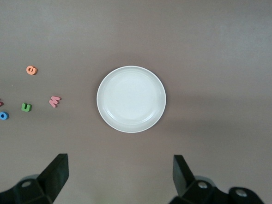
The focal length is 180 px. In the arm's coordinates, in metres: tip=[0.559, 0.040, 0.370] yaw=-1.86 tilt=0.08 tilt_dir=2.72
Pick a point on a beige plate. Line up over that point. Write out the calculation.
Beige plate: pixel (131, 99)
Going straight down, the gripper lands at: (130, 89)
Offset right in the image ≈ 0.004 m
Offset up in the image ≈ -0.028 m
Image right, in the arm's axes = (cos(yaw), sin(yaw)) = (cos(-1.86), sin(-1.86)) = (-0.285, -0.958)
Image up, in the arm's axes = (-sin(yaw), cos(yaw)) = (0.958, -0.285)
Move = offset right · image right + offset up · image up = 0.004 · (-0.285, -0.958) + (-0.028) · (0.958, -0.285) = (-0.028, 0.004) m
New position = tip + move = (0.559, 0.040) + (-0.028, 0.004) = (0.531, 0.044) m
Length of the move = √((-0.028)² + 0.004²) = 0.028 m
Lined up before moving (within 0.02 m)? 0.028 ≥ 0.02, so no
